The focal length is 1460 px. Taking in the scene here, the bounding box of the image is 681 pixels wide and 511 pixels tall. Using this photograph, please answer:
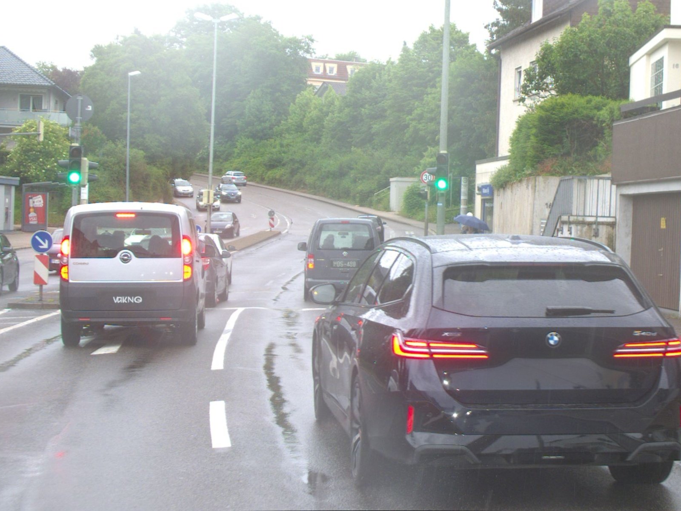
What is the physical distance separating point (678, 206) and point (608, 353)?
798 inches

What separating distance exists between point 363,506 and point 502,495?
0.75 meters

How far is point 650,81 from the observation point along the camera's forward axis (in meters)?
37.1

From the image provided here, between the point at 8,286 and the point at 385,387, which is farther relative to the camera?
the point at 8,286

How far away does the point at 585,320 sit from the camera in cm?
740

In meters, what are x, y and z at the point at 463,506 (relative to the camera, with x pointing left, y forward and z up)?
(-0.62, 7.40, -1.26)

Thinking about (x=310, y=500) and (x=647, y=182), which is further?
(x=647, y=182)

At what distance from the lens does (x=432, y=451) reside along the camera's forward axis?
7370mm

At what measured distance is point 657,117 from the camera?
102 feet

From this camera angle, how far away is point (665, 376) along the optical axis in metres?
7.60

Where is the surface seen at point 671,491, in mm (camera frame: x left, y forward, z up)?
(-1676, 7352, -1186)

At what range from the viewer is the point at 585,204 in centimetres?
3524

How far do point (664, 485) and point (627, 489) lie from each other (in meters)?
0.27

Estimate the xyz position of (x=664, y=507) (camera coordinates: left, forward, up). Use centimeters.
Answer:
(-168, 753, -130)

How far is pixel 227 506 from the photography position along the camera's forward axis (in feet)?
26.8

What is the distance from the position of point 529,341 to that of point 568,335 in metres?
0.20

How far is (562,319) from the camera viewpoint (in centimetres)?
737

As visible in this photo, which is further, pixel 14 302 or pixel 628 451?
pixel 14 302

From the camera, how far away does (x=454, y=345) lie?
7.41m

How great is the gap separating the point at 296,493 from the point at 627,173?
72.2 ft

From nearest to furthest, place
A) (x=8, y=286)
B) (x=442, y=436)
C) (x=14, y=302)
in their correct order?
1. (x=442, y=436)
2. (x=14, y=302)
3. (x=8, y=286)

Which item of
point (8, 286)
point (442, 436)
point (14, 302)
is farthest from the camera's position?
point (8, 286)

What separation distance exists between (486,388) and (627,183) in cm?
2285
